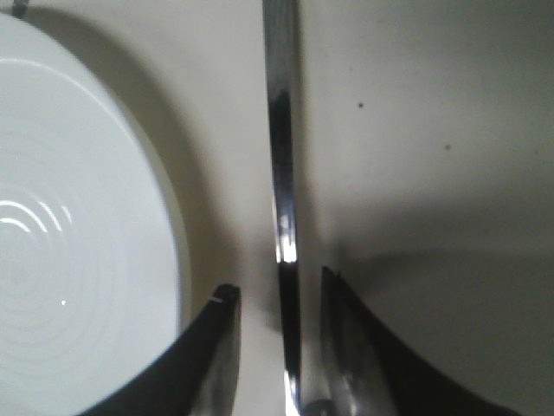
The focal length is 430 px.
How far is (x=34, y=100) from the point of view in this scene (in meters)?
0.16

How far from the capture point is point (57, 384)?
0.17 metres

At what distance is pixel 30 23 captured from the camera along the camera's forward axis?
0.16 metres

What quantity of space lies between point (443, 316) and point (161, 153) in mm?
102

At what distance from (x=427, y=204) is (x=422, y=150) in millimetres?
15

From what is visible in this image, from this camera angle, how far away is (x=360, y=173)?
0.410ft

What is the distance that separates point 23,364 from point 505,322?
18.2 centimetres

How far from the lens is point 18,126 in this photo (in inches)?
6.53

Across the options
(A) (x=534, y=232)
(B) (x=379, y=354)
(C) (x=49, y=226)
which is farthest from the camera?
(C) (x=49, y=226)

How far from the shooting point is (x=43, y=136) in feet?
0.53

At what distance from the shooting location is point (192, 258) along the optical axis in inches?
5.74

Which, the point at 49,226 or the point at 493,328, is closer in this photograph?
the point at 493,328

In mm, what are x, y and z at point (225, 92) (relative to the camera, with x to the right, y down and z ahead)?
(-16, -34, 136)

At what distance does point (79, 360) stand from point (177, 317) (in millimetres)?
61

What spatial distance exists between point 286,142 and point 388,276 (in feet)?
0.16

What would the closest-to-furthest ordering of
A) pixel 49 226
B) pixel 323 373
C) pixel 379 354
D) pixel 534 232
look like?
pixel 379 354, pixel 534 232, pixel 323 373, pixel 49 226

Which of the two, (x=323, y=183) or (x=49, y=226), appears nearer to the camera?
(x=323, y=183)

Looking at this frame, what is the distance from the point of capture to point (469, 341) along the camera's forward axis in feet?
0.39

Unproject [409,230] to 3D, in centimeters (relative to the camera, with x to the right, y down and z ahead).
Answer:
(3.8, 0.9, 12.2)

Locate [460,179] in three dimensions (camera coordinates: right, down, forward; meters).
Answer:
(0.050, -0.005, 0.116)

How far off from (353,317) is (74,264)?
0.390ft

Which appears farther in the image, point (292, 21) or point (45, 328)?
point (45, 328)

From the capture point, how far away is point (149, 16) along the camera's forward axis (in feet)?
0.47
